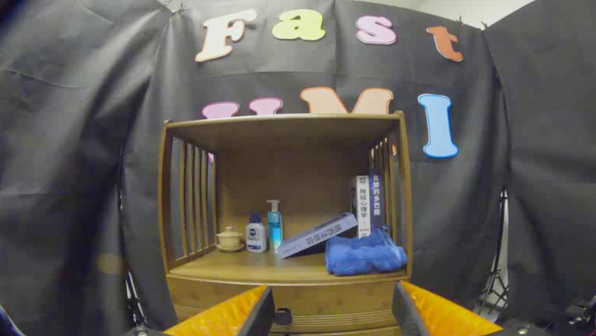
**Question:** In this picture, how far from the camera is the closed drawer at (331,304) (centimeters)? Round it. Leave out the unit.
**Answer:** 45

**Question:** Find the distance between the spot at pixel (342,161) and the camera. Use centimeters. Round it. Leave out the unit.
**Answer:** 89

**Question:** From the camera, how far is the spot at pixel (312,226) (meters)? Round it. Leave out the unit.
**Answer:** 0.85

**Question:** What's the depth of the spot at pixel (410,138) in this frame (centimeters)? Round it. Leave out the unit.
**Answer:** 94

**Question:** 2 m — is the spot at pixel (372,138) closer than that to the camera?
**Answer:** Yes.

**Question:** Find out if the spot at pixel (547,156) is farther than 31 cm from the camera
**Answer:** Yes.

